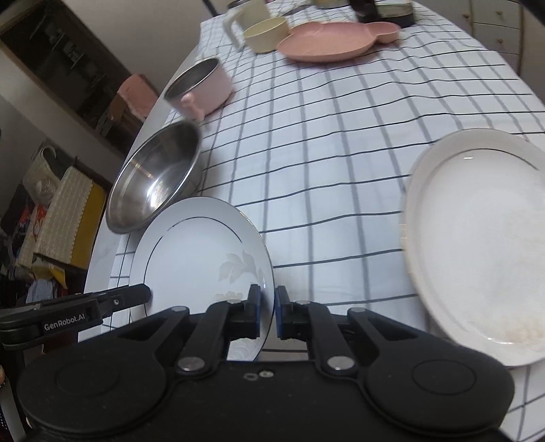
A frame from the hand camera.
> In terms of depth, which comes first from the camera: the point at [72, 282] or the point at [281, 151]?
the point at [281, 151]
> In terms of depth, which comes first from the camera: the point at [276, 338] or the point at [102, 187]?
the point at [276, 338]
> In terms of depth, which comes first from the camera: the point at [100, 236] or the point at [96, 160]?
the point at [100, 236]
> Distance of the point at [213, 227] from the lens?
16.8 centimeters
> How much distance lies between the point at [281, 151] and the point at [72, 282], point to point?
193.9 centimeters
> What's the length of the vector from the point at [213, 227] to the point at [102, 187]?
200.7 centimeters
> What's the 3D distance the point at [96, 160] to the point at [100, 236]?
187.3 centimeters
